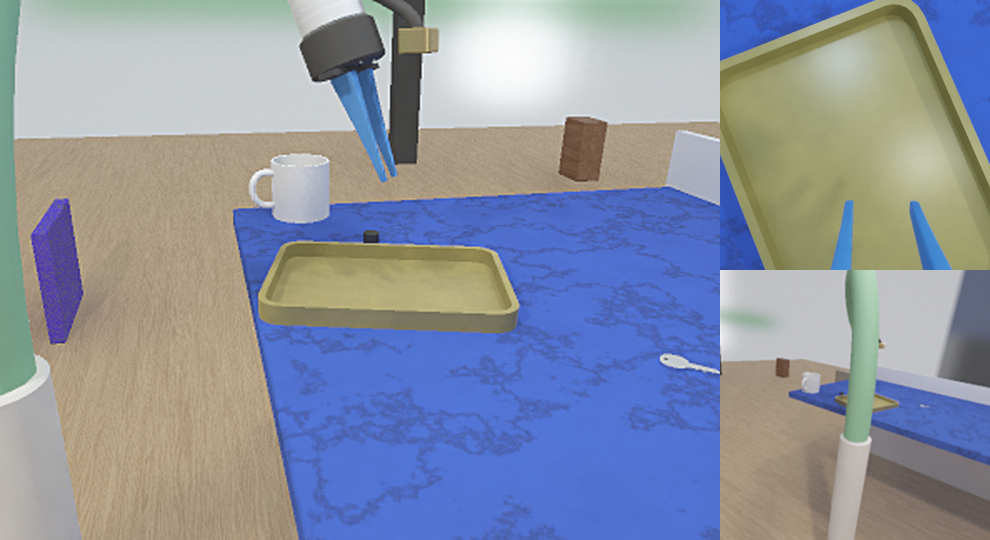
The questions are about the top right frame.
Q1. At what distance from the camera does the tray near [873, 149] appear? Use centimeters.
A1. 24.9 cm

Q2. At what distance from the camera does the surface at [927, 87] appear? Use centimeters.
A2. 25.2 cm

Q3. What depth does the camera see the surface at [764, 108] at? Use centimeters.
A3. 25.2 cm

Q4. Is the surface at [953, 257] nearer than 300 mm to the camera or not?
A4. yes

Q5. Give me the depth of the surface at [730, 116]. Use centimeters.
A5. 25.2 cm

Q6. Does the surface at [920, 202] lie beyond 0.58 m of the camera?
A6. no

